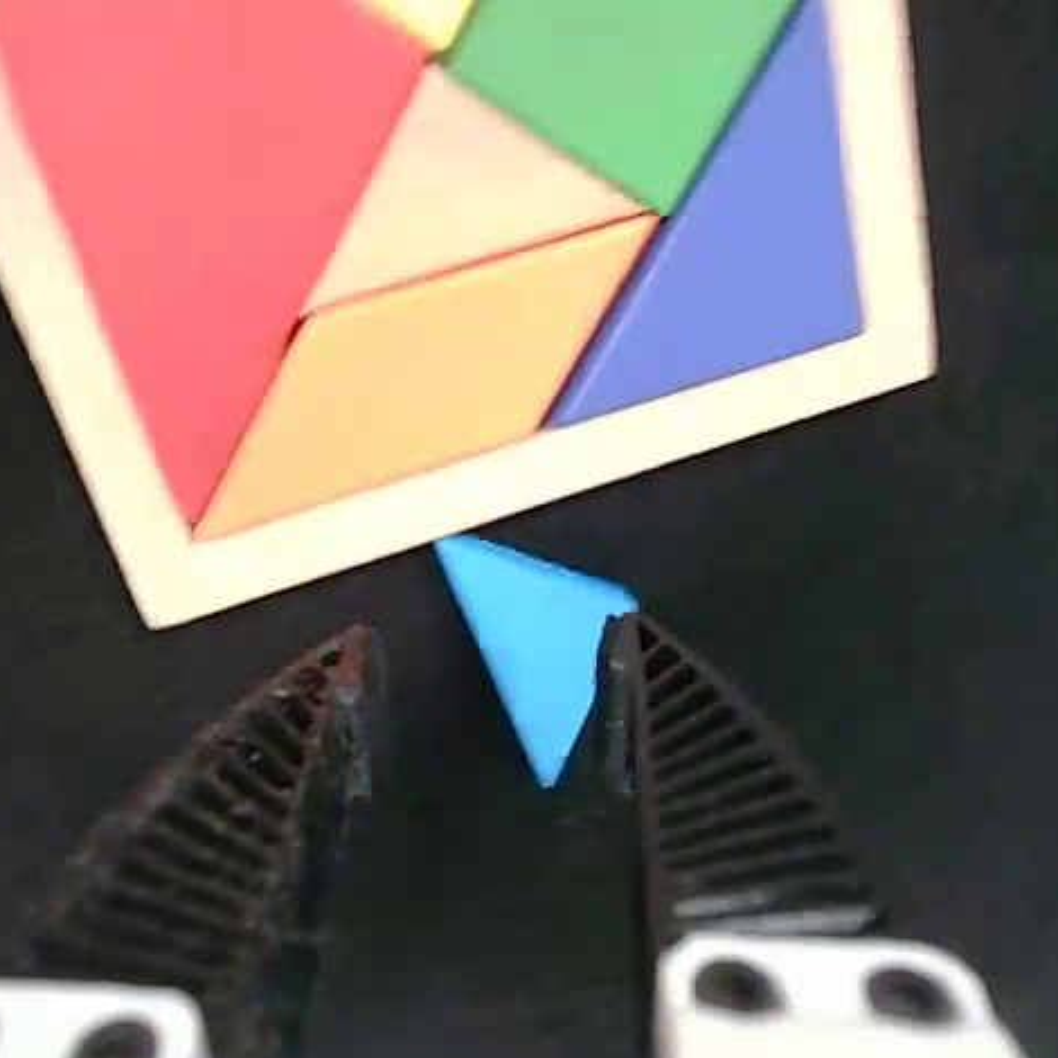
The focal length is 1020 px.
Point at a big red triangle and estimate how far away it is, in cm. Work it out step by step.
Location: (187, 203)
Edge pixels: (79, 264), (393, 134)
Apparent span = sqrt((393 - 79)**2 + (264 - 134)**2) = 340 px
Actual span ~ 4.4 cm
Depth = focal length * actual span / apparent span = 1020 * 4.4 / 340 = 13.2 cm
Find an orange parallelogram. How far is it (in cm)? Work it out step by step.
Location: (422, 374)
Edge pixels: (395, 286), (450, 462)
Apparent span = sqrt((450 - 395)**2 + (462 - 286)**2) = 184 px
Actual span ~ 2.6 cm
Depth = focal length * actual span / apparent span = 1020 * 2.6 / 184 = 14.4 cm
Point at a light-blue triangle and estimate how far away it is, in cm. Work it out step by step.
Location: (534, 631)
Edge pixels: (487, 667), (635, 600)
Apparent span = sqrt((635 - 487)**2 + (667 - 600)**2) = 162 px
Actual span ~ 2.6 cm
Depth = focal length * actual span / apparent span = 1020 * 2.6 / 162 = 16.4 cm
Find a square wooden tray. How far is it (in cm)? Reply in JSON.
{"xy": [500, 485], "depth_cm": 15.0}
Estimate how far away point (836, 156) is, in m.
0.14
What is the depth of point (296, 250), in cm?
13.5
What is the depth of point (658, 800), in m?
0.10
